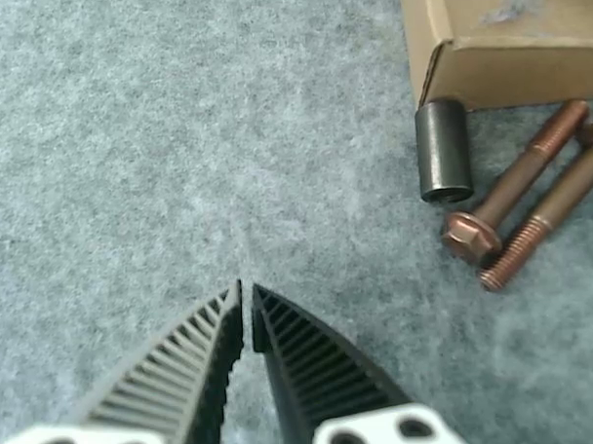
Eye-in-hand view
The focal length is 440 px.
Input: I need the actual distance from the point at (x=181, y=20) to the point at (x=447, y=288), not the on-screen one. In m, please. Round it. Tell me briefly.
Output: ~0.16 m
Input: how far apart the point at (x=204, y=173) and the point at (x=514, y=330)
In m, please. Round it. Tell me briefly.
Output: Around 0.13 m.
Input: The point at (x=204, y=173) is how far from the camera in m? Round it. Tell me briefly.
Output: 0.18 m, roughly.
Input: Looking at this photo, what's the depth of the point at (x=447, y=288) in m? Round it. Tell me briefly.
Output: Around 0.15 m.
